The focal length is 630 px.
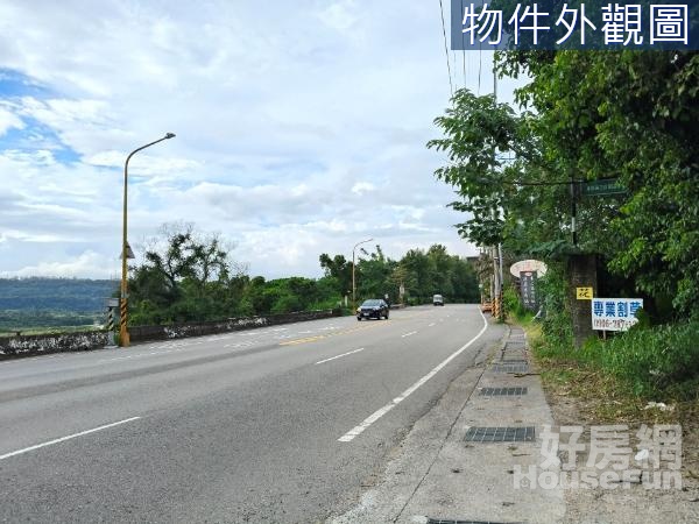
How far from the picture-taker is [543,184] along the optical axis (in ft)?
40.4

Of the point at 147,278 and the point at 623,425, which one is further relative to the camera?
the point at 147,278

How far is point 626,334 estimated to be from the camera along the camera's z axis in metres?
11.6

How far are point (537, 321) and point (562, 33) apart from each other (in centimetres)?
2022

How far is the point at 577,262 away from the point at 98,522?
1143 cm

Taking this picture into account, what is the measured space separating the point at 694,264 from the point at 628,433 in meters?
3.30

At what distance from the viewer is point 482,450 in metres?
6.32

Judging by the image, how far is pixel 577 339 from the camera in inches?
536

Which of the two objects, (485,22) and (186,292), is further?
(186,292)

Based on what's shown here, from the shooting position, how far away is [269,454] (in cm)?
645

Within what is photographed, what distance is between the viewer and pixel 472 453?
20.4ft

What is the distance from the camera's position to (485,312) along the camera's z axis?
55969mm

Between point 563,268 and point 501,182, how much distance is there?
2894 millimetres

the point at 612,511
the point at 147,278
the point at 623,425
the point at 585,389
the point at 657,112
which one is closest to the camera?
the point at 612,511

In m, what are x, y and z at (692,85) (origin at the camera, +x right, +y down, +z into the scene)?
(2.77, -1.42, 5.05)

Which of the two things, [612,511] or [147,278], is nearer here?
[612,511]

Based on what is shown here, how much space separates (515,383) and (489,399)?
6.02ft

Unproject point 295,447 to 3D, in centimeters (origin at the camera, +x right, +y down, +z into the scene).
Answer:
(-58, 200, 675)

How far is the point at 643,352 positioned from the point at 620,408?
1559mm

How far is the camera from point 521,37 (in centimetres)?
781

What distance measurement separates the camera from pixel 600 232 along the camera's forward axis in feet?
42.1

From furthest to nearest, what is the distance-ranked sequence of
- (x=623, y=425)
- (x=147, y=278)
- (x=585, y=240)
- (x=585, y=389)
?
(x=147, y=278) > (x=585, y=240) > (x=585, y=389) > (x=623, y=425)

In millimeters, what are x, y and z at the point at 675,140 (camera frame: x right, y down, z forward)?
(2997, -1120, 5758)
